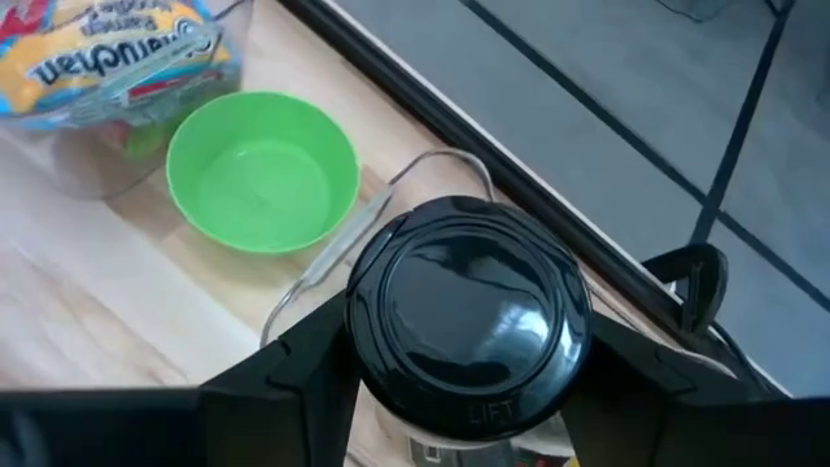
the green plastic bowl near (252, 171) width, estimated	4.7 inches
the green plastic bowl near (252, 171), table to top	1.7 inches
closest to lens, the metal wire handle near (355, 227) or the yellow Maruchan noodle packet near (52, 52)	the yellow Maruchan noodle packet
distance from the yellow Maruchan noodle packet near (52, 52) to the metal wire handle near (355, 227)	7.9 inches
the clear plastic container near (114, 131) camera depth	10.2 inches
